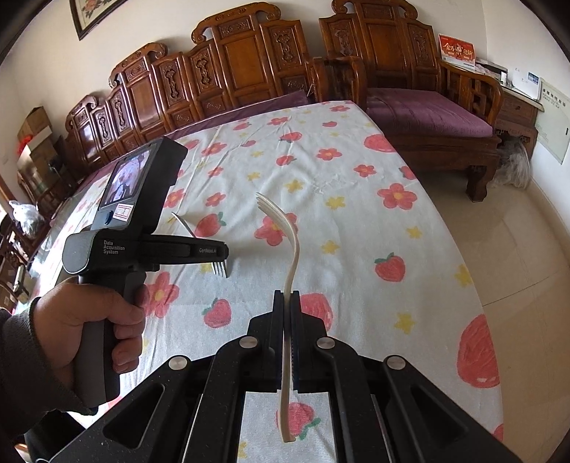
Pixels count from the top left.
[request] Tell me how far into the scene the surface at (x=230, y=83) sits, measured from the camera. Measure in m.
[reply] 1.055
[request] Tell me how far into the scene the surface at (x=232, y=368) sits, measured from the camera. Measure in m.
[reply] 0.062
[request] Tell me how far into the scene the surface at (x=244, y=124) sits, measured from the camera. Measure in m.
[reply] 0.588
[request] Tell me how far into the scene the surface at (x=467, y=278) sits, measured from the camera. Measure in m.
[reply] 0.184
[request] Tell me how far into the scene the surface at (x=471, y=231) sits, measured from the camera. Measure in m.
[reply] 0.761
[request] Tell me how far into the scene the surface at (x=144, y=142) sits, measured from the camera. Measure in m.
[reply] 1.259
